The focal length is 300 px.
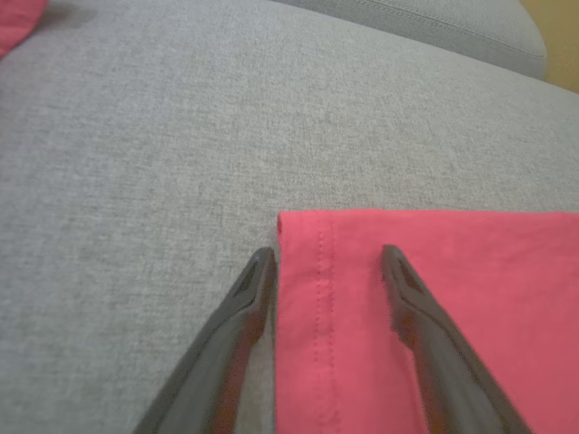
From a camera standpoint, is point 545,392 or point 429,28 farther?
point 429,28

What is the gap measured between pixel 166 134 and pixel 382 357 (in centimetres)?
11.6

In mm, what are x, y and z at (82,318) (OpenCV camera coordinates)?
(-58, 29, 87)

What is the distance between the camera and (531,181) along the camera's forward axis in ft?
0.498

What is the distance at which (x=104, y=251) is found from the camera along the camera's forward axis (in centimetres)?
9.8

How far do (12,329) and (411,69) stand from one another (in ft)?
0.773

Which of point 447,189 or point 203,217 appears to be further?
point 447,189

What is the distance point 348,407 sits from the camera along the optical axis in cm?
8.0

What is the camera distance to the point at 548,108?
213 millimetres

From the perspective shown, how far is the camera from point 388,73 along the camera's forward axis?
0.612 feet

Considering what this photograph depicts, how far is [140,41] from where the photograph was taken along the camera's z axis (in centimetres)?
15.7

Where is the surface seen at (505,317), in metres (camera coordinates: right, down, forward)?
(0.082, 0.038, 0.100)

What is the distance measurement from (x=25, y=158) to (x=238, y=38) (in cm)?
12.1

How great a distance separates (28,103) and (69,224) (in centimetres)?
6.0

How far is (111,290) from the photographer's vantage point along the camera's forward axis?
0.302 feet

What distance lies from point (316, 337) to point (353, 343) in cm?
1.2

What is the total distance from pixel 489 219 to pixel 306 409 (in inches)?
4.31

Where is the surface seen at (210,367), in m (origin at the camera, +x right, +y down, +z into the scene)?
(-0.017, 0.033, 0.065)

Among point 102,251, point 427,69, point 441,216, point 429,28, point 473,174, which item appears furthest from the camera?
point 429,28

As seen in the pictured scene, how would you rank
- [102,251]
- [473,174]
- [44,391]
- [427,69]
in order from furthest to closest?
[427,69], [473,174], [102,251], [44,391]

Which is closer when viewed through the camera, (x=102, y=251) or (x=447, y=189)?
(x=102, y=251)

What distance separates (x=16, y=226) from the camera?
0.098 meters

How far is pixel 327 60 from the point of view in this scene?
0.179 m
